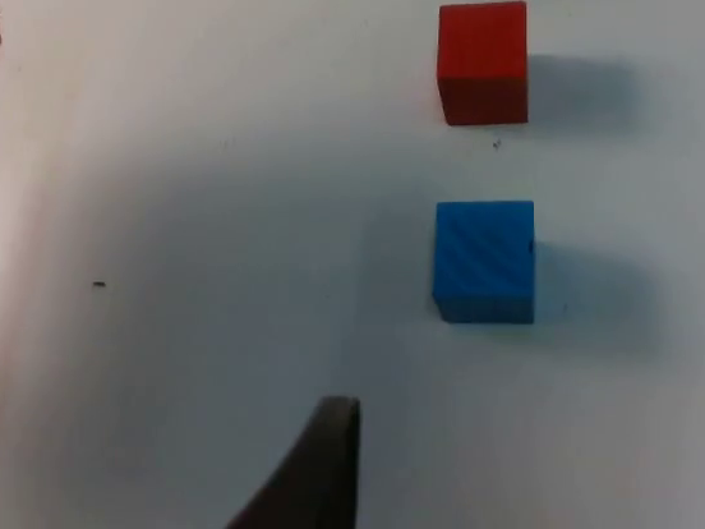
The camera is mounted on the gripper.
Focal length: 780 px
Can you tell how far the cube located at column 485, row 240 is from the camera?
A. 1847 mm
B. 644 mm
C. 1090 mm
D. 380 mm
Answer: D.
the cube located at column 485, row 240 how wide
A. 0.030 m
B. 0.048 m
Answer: B.
